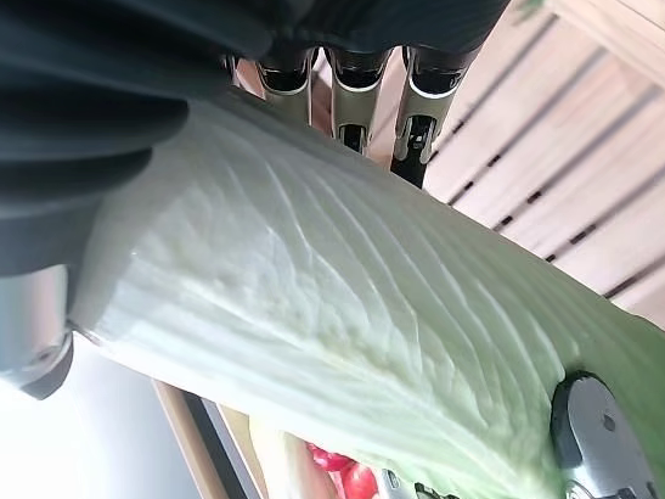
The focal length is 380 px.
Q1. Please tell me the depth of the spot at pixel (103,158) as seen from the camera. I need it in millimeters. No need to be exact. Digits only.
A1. 63

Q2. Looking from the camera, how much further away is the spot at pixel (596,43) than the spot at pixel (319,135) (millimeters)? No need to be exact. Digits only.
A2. 413

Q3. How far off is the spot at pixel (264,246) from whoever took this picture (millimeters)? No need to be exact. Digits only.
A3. 92

